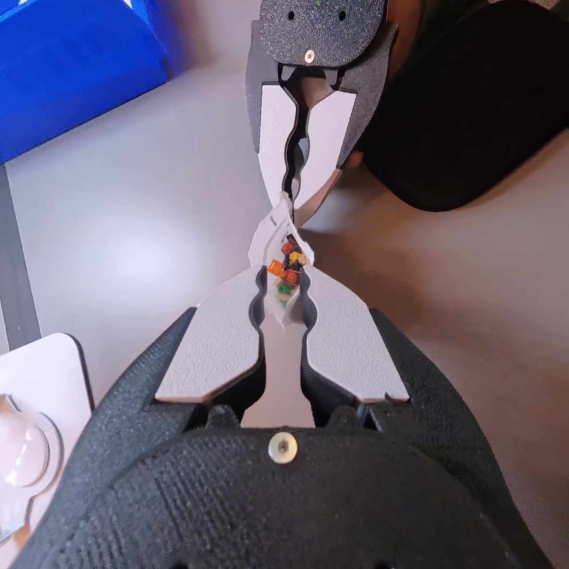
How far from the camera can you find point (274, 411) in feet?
0.73

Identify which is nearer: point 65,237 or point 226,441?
point 226,441

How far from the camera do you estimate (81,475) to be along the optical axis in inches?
1.92

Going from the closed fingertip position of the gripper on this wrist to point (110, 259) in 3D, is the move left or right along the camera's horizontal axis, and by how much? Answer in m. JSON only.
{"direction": "left", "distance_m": 0.198}

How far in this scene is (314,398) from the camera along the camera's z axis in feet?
0.25

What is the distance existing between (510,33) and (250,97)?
0.23 metres

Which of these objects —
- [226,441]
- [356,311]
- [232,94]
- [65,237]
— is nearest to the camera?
[226,441]

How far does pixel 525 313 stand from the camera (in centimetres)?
19.4

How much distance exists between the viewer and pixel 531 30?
0.20 m

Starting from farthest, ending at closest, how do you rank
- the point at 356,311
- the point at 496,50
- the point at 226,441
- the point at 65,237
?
the point at 65,237 → the point at 496,50 → the point at 356,311 → the point at 226,441

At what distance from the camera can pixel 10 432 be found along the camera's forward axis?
0.851 ft

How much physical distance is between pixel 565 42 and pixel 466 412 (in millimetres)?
314

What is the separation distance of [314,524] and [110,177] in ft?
1.19

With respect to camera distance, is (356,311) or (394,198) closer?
(356,311)

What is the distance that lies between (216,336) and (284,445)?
1.62 inches

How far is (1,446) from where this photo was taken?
259mm

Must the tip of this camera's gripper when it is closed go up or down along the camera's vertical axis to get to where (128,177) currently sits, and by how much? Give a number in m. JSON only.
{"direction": "up", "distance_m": 0.116}

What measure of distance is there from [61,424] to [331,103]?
0.39m

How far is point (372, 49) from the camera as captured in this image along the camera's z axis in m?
0.13

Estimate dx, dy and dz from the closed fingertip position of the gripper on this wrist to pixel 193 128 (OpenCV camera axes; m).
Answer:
(-0.103, -0.166, 0.125)

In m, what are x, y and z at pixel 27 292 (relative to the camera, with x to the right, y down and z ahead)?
(-0.310, 0.010, 0.288)

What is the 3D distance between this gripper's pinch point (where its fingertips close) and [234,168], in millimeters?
168

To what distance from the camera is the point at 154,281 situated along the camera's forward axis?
0.26 m

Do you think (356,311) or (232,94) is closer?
(356,311)

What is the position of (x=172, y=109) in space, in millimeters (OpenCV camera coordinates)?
(-130, -203, 277)

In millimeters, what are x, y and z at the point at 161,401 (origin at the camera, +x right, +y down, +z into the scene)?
(-32, 31, 62)

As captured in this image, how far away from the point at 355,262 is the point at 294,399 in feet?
0.46
